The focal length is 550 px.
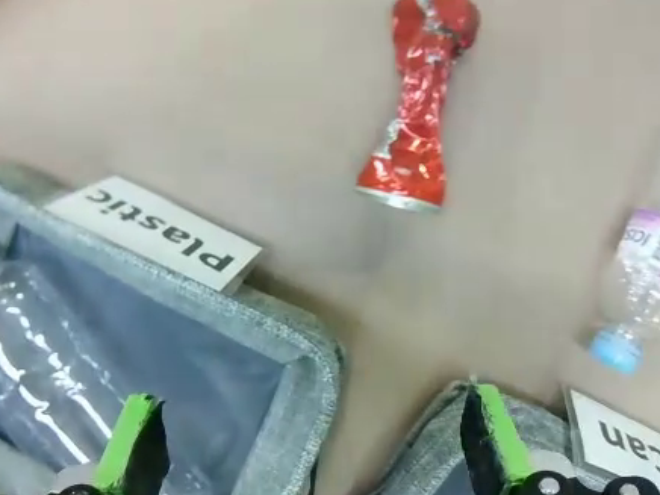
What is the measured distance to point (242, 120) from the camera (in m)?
0.337

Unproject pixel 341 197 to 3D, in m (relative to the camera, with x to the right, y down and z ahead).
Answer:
(0.007, -0.031, 0.337)

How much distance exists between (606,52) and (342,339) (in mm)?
259

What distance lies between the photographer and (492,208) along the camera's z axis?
332 mm

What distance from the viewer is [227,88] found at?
33.6 cm

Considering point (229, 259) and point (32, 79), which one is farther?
point (32, 79)

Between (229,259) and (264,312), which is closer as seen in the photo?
(264,312)

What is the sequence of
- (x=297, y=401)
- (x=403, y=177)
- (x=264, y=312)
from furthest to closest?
1. (x=297, y=401)
2. (x=403, y=177)
3. (x=264, y=312)

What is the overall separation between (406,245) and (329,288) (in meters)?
0.055

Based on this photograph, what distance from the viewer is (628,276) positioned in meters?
0.295

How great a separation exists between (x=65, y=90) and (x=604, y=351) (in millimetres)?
390

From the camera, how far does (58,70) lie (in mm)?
341

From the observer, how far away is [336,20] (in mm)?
328

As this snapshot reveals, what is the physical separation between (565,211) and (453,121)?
9.2 cm

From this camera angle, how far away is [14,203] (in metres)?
0.262

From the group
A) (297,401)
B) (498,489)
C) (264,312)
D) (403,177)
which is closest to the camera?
(498,489)

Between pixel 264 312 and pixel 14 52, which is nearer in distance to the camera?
pixel 264 312

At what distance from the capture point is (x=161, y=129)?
340mm

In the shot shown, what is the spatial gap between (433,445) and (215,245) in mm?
166

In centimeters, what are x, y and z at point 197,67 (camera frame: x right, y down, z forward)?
(-8.5, -11.7, 33.6)

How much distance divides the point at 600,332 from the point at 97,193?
1.034ft

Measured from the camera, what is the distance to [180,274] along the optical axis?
260 mm

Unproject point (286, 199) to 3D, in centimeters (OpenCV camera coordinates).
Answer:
(-2.7, -3.0, 33.9)
